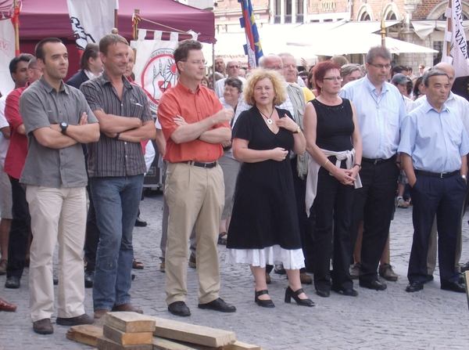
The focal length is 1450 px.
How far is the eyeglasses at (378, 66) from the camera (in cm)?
1098.0
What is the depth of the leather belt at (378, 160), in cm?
1100.0
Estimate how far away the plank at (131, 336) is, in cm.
816.6
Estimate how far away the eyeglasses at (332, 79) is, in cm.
1065.0
